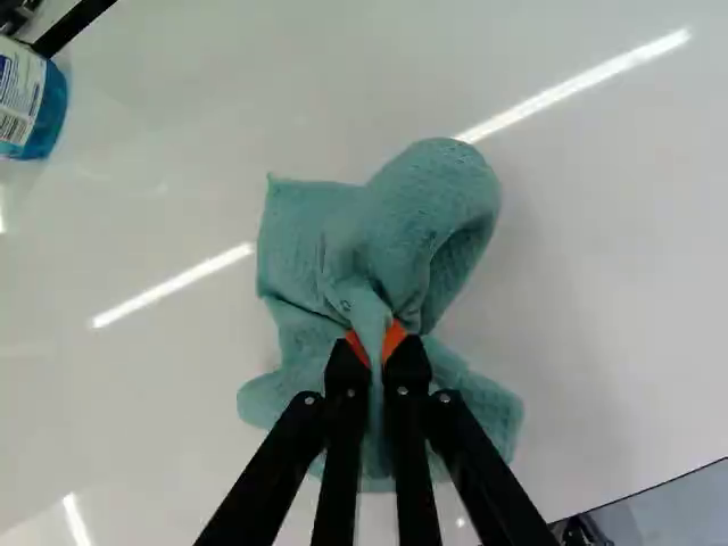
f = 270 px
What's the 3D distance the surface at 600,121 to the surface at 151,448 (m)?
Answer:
0.457 m
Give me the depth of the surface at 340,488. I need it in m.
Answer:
0.088 m
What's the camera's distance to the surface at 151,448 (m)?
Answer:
0.247 m
